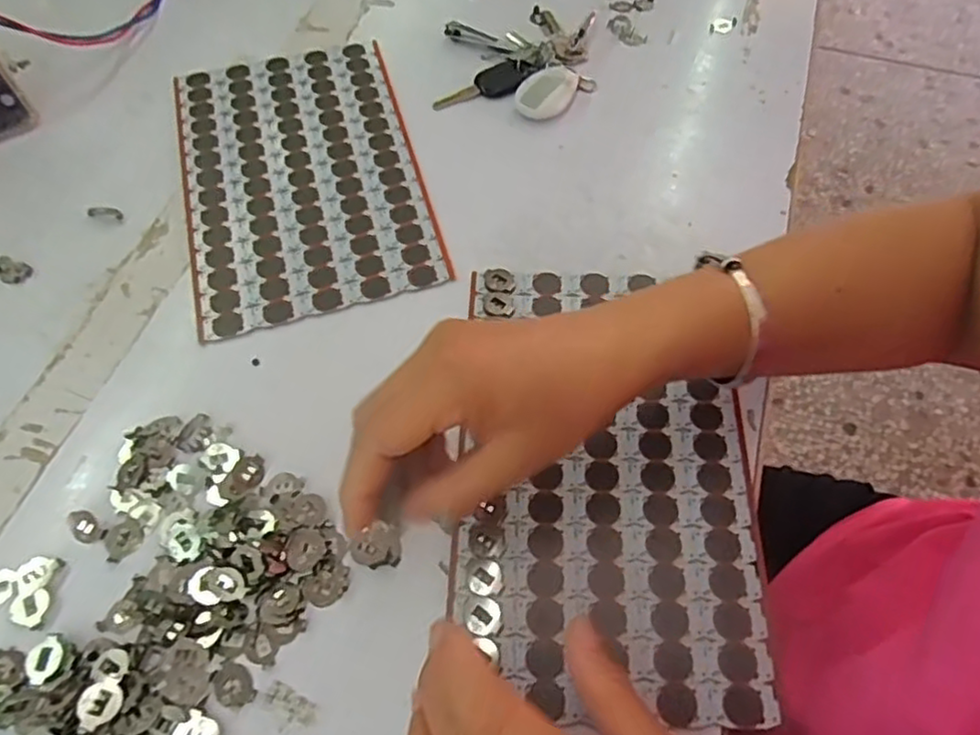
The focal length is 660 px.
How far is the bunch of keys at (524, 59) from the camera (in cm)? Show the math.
Endpoints: (433, 105), (593, 85)
Physical size ≈ 12.6 cm
Apparent size = √((593 - 433)² + (105 - 85)²) = 161 px
Distance = focal length × physical size / apparent size = 660 × 12.6 / 161 = 51.7 cm
